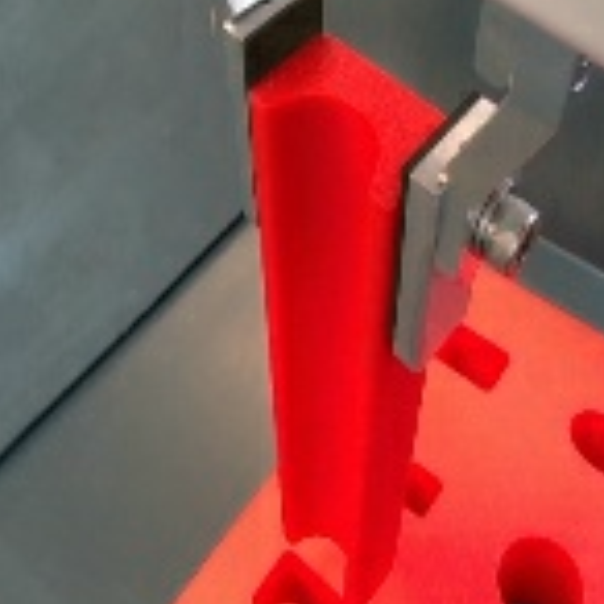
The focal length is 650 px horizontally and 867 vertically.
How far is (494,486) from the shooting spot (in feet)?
0.96

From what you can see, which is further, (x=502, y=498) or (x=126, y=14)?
(x=126, y=14)

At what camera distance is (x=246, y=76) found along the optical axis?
12.9 centimetres

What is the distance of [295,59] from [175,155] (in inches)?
13.94

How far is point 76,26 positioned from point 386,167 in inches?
15.68

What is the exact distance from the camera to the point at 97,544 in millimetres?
350

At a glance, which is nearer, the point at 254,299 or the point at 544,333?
the point at 544,333

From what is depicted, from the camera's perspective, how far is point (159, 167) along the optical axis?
465 mm

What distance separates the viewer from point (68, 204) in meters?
0.43

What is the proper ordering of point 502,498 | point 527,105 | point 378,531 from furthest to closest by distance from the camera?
point 502,498, point 378,531, point 527,105

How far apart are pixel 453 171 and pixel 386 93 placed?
2.7cm

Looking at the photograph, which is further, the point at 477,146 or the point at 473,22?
the point at 473,22

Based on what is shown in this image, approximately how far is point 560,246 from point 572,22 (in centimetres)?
39.0

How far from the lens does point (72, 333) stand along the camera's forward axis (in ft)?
1.37

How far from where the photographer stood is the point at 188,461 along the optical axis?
374 mm

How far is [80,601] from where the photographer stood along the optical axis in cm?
33.3

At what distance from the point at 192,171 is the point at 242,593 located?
0.873ft

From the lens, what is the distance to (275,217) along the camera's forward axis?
0.14 metres

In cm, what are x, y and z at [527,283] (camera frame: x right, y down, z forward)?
(14.9, -0.9, 42.5)

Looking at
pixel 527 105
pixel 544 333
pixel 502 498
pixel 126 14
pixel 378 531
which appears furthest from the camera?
pixel 126 14

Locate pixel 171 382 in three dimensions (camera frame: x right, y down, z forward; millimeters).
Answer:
(-82, 39, 409)

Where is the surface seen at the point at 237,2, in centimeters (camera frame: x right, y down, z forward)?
(-1.2, -4.2, 12.6)

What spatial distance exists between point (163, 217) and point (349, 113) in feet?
1.15
